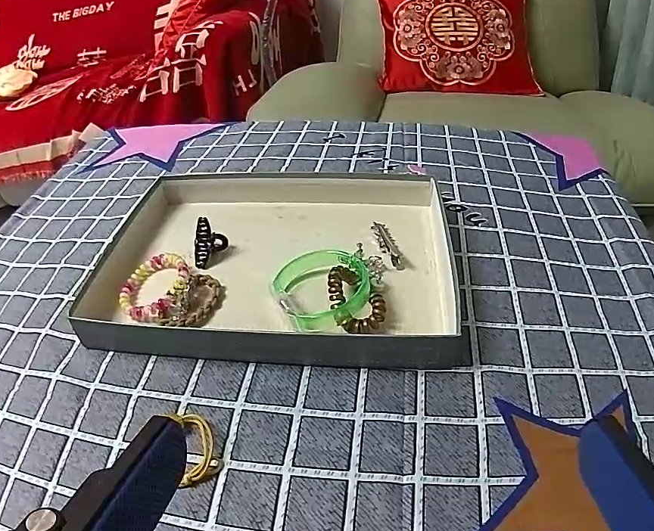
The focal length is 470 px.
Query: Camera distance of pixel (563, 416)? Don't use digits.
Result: Twenty-seven centimetres.
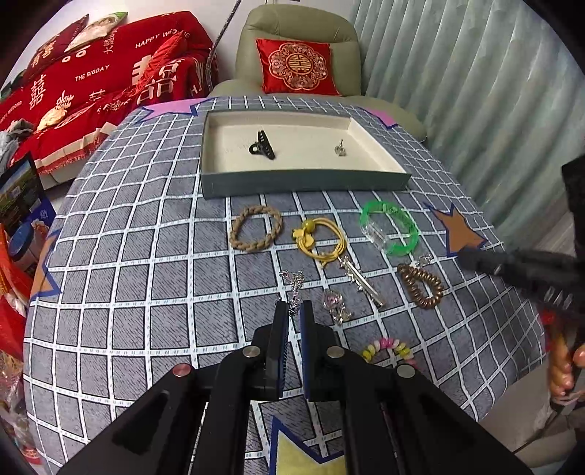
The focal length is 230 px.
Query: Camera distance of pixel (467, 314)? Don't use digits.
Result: Twenty centimetres.
